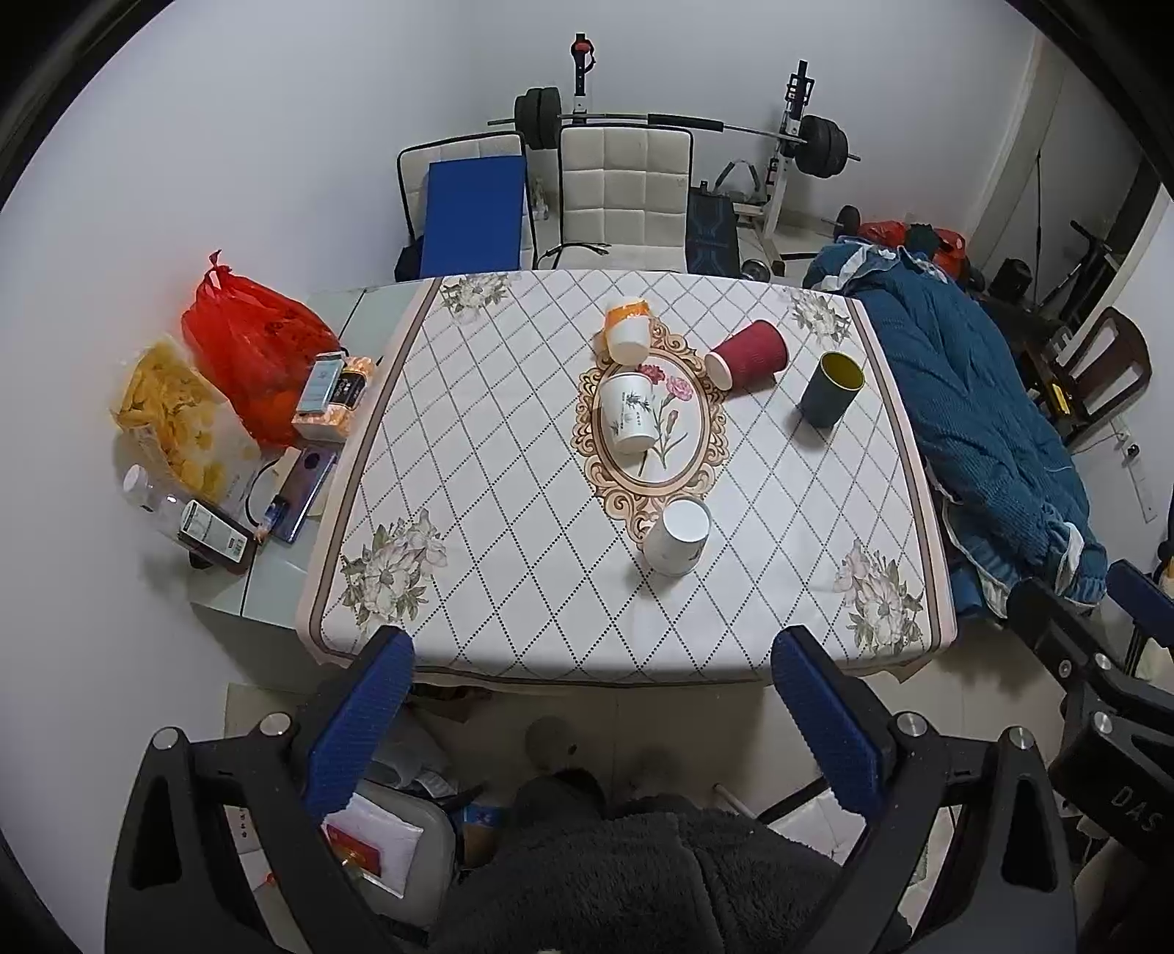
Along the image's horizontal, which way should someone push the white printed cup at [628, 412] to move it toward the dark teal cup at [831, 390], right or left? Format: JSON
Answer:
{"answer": "right"}
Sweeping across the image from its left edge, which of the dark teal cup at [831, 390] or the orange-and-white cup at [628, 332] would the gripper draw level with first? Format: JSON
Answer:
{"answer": "the orange-and-white cup"}
